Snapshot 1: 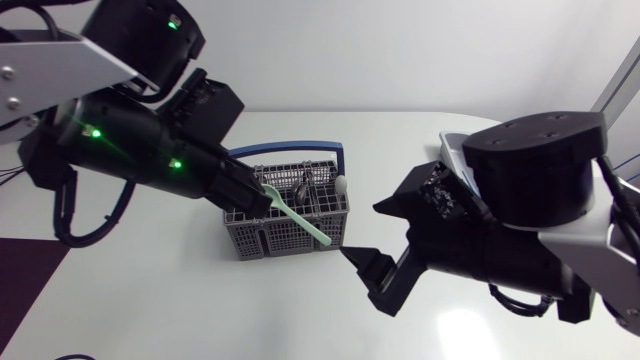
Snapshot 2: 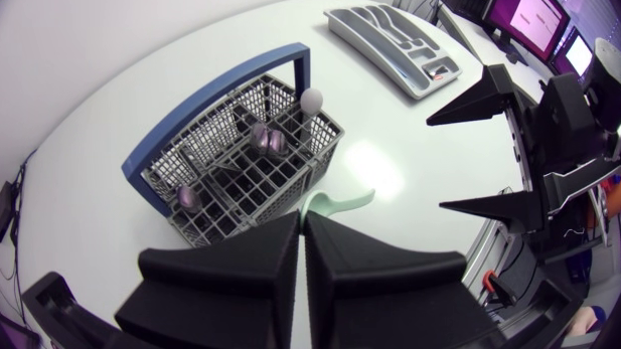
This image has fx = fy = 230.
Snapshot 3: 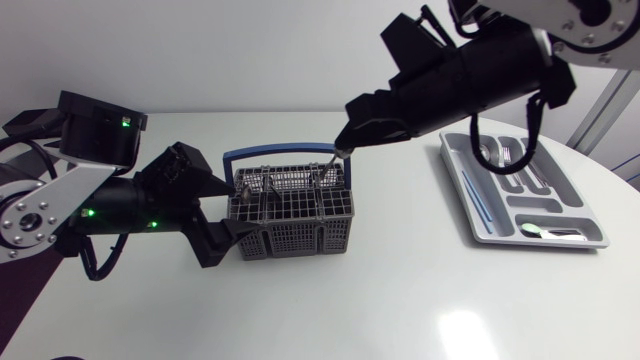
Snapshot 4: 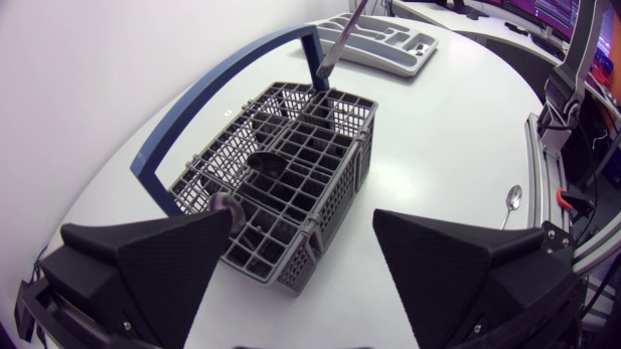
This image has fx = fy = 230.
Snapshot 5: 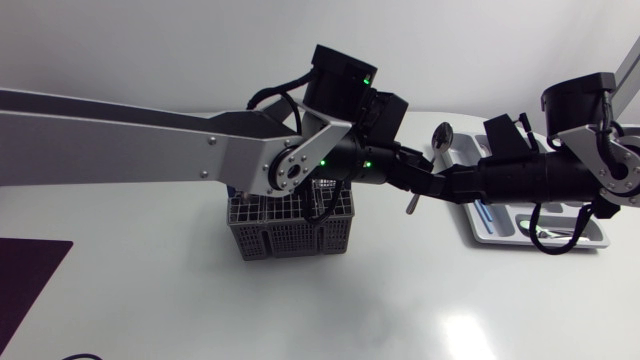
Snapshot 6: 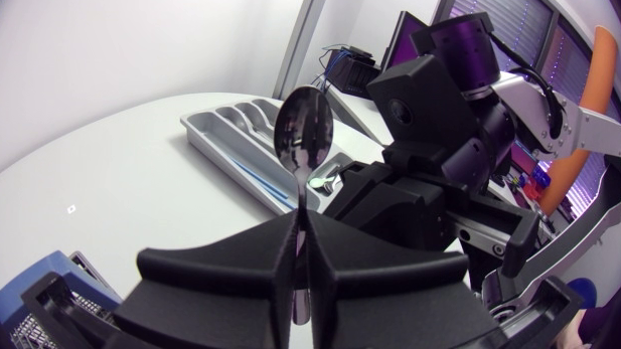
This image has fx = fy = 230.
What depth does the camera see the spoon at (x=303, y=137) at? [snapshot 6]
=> 4.4 inches
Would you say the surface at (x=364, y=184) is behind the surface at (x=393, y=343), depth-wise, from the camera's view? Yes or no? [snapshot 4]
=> yes
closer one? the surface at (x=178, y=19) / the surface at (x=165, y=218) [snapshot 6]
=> the surface at (x=165, y=218)
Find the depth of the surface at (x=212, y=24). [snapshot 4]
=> 22.3 inches
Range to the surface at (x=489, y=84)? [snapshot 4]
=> 16.8 inches
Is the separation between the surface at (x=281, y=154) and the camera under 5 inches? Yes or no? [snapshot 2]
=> no
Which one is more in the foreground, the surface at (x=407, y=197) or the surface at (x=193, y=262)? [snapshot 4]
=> the surface at (x=193, y=262)
